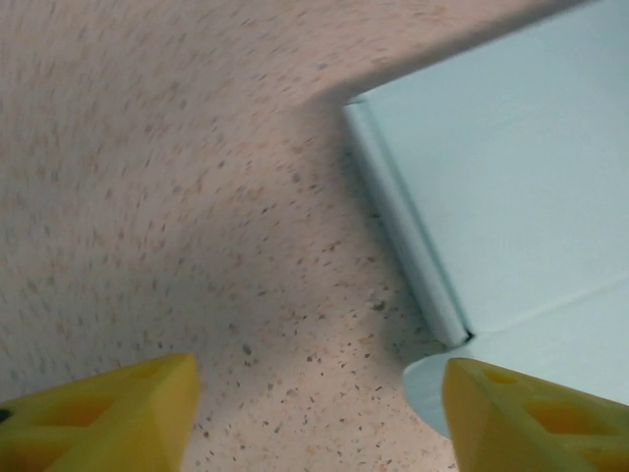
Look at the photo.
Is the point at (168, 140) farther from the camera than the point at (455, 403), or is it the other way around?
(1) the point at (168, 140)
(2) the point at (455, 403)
(1)
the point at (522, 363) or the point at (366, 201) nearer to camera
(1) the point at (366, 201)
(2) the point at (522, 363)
(2)
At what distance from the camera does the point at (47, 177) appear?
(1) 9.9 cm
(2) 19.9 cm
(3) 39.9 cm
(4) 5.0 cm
(2)
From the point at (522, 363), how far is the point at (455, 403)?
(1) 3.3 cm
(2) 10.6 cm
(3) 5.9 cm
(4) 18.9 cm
(3)
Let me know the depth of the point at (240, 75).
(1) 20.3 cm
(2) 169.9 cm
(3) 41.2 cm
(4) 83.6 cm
(1)
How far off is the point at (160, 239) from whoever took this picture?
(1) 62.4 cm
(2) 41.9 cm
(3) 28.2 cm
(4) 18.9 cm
(4)
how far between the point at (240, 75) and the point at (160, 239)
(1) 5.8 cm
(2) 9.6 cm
(2)
